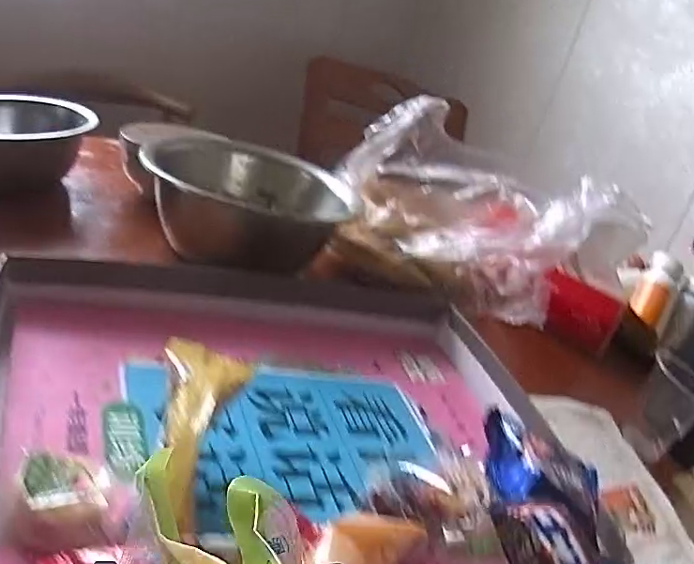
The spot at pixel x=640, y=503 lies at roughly 37 centimetres from the camera.
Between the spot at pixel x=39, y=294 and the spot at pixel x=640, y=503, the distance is 43 centimetres.
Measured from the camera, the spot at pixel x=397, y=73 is 154 centimetres away.
